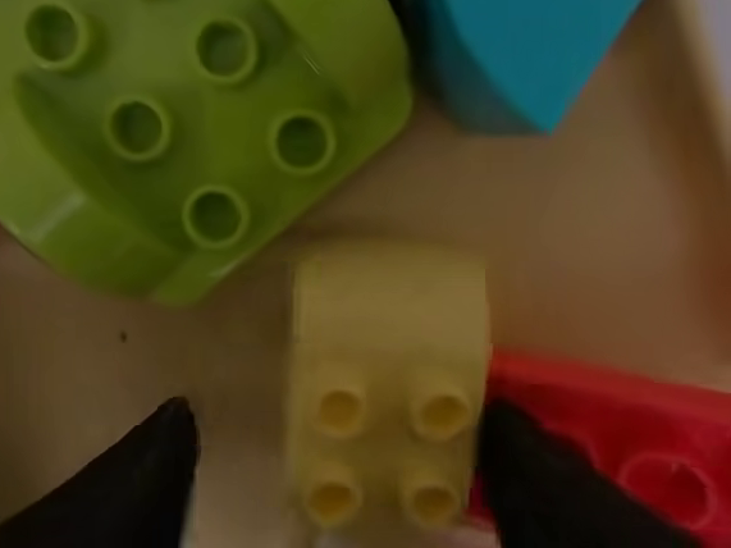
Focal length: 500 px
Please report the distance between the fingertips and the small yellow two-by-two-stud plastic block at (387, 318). 29 millimeters
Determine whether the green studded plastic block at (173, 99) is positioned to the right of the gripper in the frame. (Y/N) N
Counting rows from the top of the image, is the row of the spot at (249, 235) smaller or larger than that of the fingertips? smaller
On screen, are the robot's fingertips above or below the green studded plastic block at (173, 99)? below
